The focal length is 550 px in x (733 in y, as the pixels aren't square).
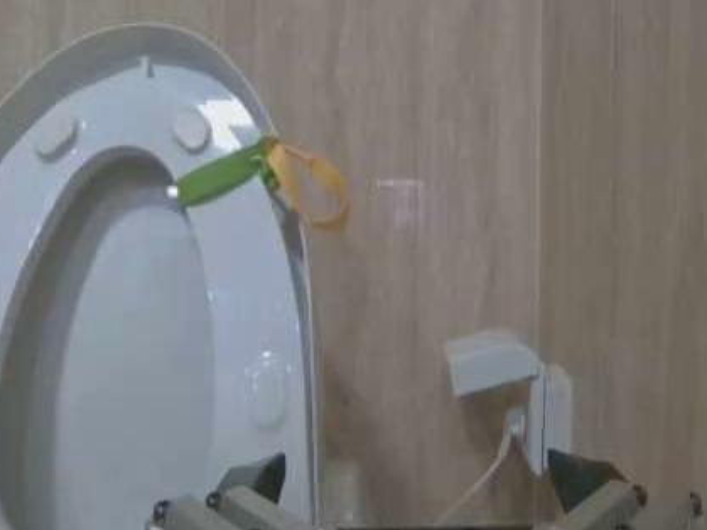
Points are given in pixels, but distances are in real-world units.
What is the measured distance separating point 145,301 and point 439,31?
0.487 metres

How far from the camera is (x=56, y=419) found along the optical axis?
0.541m

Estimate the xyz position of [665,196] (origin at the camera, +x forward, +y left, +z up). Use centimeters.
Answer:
(49.0, -29.2, 4.8)

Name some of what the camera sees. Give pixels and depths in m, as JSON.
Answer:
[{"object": "lid", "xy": [107, 362], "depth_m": 0.547}]

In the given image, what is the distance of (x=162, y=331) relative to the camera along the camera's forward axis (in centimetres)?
54.1

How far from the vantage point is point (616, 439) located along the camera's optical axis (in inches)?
22.75

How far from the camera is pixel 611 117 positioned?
624 millimetres

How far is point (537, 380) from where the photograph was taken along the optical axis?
645mm

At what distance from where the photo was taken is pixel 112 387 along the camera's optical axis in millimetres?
543

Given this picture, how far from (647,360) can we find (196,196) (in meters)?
0.447

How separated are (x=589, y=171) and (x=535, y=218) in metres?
0.094

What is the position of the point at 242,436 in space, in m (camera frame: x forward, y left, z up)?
(0.418, 0.083, -0.097)

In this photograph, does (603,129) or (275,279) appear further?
(603,129)

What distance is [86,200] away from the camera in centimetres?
55.3

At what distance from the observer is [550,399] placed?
2.094 ft

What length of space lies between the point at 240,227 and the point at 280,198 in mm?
41

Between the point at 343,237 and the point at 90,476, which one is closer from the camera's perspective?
the point at 90,476
